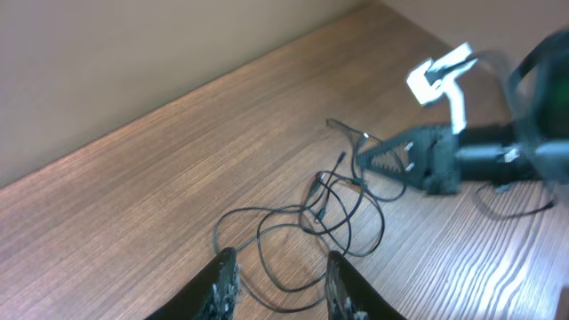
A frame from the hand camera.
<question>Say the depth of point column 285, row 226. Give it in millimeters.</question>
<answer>453 millimeters</answer>
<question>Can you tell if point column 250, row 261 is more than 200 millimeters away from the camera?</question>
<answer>yes</answer>
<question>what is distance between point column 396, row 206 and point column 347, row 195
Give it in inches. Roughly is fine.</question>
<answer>4 inches</answer>
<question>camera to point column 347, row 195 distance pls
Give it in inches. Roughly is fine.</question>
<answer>20 inches</answer>
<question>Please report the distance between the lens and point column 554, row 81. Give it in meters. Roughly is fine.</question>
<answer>0.20 meters</answer>
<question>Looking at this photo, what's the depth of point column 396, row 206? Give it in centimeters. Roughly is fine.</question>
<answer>51 centimeters</answer>
